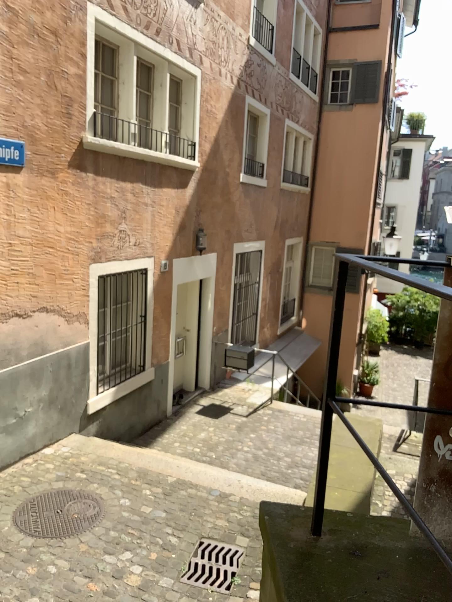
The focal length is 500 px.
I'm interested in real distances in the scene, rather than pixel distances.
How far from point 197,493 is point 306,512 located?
10.1 feet

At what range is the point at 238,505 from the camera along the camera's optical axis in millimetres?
4398

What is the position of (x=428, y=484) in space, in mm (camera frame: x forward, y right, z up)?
(1621, 649, -597)

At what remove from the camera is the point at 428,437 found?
1.59 meters

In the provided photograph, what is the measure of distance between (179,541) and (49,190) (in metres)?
3.33

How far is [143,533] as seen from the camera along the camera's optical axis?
3953mm

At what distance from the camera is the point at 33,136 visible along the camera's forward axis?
4535 mm

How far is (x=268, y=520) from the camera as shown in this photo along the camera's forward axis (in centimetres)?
167

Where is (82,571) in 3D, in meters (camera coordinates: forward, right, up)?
(3.43, -0.99, -1.86)

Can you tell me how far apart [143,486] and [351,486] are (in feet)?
6.14

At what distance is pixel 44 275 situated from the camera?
490 centimetres

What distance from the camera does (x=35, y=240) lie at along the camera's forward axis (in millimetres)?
4738

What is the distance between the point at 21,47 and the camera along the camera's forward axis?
4246 mm

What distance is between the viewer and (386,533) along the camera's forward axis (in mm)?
1646

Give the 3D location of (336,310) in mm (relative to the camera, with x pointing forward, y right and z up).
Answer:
(1518, 331, -34)
